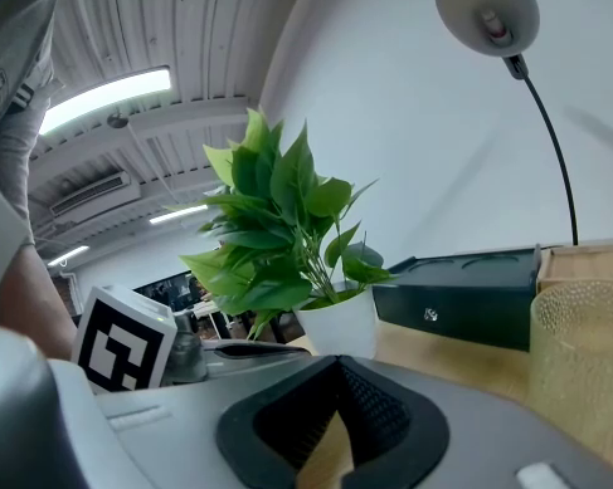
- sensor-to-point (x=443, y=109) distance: 0.47 meters
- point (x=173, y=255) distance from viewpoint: 3.75 meters
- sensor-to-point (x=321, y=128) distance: 1.10 meters
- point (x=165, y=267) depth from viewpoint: 3.66 meters
